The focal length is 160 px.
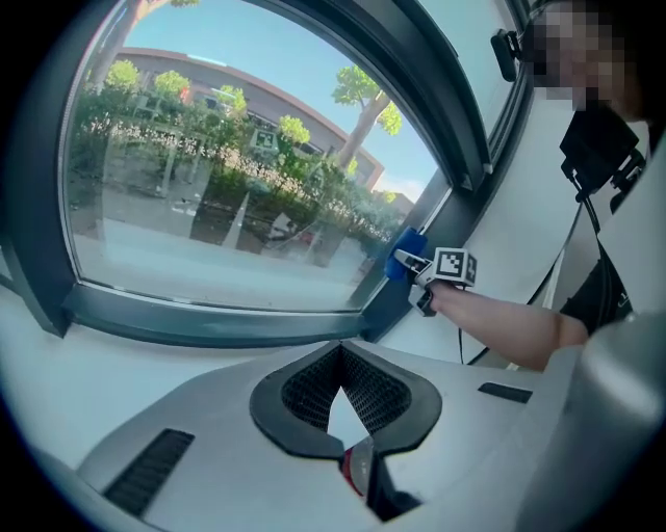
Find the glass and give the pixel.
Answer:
[209, 177]

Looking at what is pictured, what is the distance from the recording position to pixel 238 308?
0.357 metres

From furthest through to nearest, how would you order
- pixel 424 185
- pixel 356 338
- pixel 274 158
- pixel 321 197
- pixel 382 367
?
pixel 356 338, pixel 424 185, pixel 321 197, pixel 274 158, pixel 382 367

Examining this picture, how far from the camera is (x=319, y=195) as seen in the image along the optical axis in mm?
324

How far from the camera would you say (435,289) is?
0.292 m

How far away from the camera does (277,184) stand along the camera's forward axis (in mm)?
275

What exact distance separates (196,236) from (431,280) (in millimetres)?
483

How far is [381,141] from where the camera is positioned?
0.288 m

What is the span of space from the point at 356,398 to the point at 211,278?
0.383 m

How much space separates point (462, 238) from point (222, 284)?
2.187ft

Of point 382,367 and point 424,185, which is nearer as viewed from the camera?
point 382,367

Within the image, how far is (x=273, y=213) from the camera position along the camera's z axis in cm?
30.5

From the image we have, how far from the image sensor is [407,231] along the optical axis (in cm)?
38.5

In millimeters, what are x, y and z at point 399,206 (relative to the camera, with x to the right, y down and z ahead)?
(185, -177, 426)

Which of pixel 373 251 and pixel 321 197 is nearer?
pixel 321 197

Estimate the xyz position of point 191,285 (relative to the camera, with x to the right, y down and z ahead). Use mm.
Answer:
(-332, 43, 287)

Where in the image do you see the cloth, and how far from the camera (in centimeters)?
(398, 265), 40.0 centimeters

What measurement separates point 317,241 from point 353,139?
245 mm

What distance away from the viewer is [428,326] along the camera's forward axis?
18.00 inches
